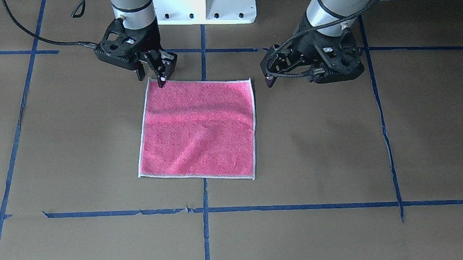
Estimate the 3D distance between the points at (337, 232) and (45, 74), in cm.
73.6
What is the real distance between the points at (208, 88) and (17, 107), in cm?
42.5
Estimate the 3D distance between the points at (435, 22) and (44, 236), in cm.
105.3
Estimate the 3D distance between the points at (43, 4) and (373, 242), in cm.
95.0
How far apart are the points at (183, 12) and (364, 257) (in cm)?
71.0
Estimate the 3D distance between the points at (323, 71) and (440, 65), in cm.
52.9
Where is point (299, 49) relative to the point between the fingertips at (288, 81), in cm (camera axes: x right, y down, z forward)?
0.1, -3.0, -12.2
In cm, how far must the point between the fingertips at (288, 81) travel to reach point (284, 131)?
13.4
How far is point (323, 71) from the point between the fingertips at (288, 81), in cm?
18.2
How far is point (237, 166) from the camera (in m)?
0.877
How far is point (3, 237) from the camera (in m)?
0.798
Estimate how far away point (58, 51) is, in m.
0.974
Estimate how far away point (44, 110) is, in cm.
91.6
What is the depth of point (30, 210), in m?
0.819
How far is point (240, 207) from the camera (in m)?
0.846
